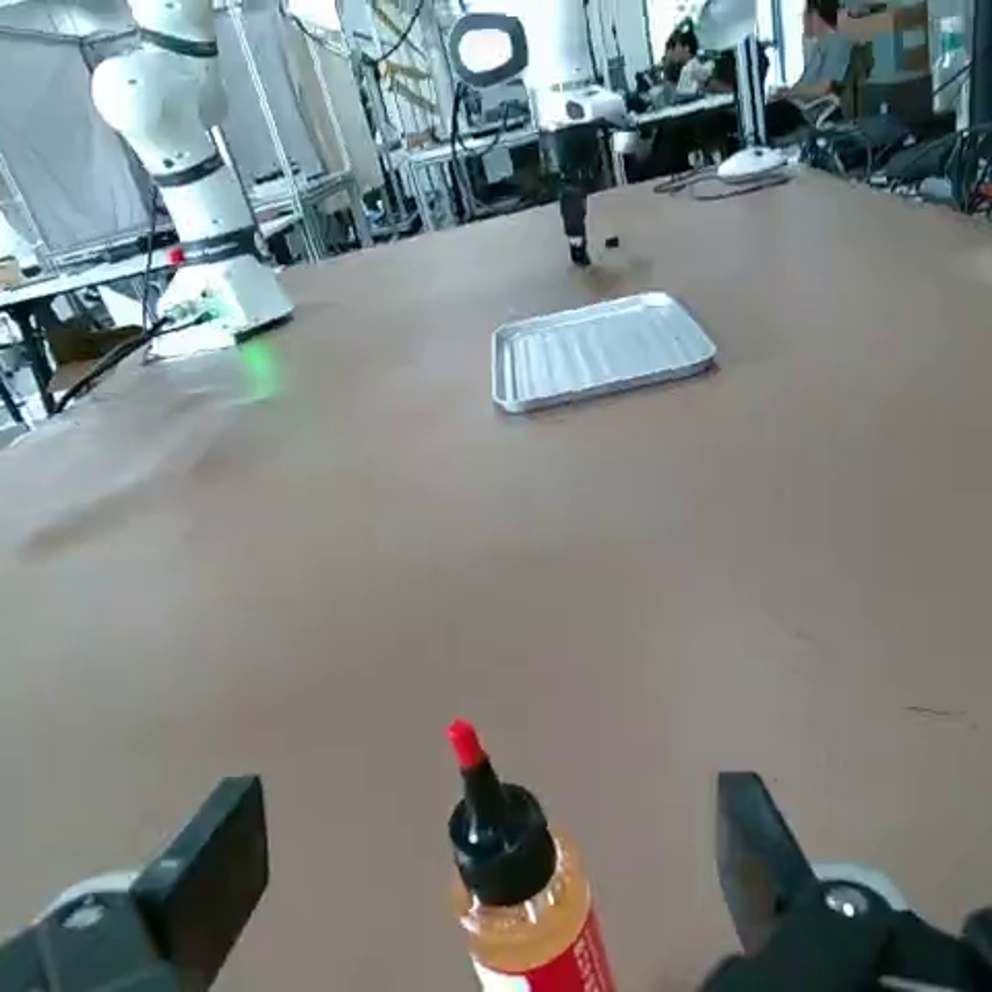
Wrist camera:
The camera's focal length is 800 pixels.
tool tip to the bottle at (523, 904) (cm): 4.2
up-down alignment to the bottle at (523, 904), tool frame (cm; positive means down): 3.8
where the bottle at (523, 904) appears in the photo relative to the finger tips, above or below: below
